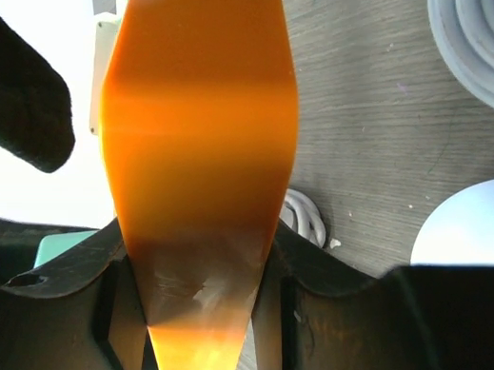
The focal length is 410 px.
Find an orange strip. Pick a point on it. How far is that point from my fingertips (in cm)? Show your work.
Where the fingertips would meet: pixel (198, 204), depth ~ 14.9 cm
Orange strip: pixel (199, 113), depth ~ 6.4 cm
Forward = object depth - fingertip depth = 6.4 - 14.9 = -8.5 cm
Right of the fingertips ~ 0.2 cm
Down from the fingertips ~ -2.4 cm
Total distance = sqrt(forward**2 + right**2 + down**2) = sqrt((-8.5)**2 + 0.2**2 + (-2.4)**2) = 8.8 cm
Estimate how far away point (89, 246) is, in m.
0.095
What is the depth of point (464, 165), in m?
0.192
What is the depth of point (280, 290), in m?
0.077
